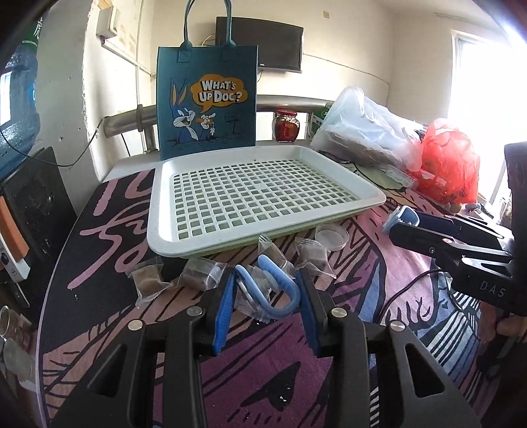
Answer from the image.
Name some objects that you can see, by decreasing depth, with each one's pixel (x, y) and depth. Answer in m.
- glass jar: [286, 126]; 0.570 m
- white plastic bag: [362, 131]; 0.473 m
- teal tote bag: [206, 96]; 0.419 m
- white plastic basket tray: [204, 203]; 0.265 m
- small clear plastic packet: [313, 255]; 0.187 m
- small clear plastic packet: [266, 247]; 0.181 m
- small clear plastic packet: [199, 274]; 0.163 m
- small clear plastic packet: [146, 275]; 0.156 m

